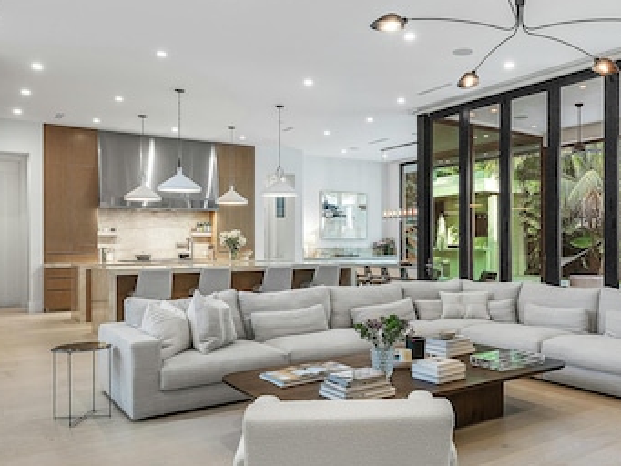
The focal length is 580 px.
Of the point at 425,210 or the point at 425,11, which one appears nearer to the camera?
the point at 425,11

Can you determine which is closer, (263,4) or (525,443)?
(525,443)

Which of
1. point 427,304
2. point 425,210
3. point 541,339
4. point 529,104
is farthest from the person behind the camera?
point 425,210

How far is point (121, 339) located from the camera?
4.32 meters

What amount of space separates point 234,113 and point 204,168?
2.49m

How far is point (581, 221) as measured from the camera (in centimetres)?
679

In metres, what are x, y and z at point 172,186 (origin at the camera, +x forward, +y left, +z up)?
(9.31, 2.07, 0.69)

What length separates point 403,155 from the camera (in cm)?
1355

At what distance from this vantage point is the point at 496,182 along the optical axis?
8.04m

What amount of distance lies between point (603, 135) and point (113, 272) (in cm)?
630

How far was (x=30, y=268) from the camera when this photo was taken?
10.6 m

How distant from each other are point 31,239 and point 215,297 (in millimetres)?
6898

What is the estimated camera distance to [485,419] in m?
3.90

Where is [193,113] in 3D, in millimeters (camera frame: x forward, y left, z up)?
(9838, 1828, 1908)

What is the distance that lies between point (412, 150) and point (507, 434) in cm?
968

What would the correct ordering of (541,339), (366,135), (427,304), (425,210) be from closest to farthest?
(541,339) → (427,304) → (425,210) → (366,135)

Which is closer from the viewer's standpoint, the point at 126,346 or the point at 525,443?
the point at 525,443

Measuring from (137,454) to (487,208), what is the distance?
613cm

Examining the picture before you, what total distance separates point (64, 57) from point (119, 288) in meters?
2.90

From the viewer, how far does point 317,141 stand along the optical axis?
1206 cm

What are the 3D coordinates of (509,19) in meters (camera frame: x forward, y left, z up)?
(5.42, -1.88, 2.02)

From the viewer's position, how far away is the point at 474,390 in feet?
12.2

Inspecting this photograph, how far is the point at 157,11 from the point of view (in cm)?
564
